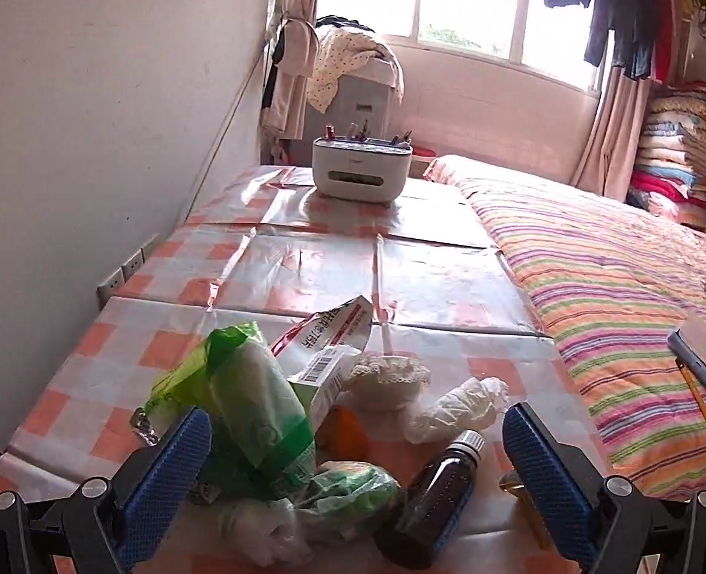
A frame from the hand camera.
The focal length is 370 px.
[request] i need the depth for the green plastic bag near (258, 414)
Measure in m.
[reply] 0.181 metres.
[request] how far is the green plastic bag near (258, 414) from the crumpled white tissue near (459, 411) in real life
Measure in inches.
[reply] 6.4 inches.
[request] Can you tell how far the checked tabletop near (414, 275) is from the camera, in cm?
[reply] 52.3 centimetres.
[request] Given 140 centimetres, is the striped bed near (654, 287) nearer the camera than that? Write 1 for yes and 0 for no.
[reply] 1
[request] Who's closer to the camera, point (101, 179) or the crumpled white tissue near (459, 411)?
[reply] The crumpled white tissue near (459, 411).
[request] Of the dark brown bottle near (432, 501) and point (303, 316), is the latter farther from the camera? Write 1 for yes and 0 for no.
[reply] 1
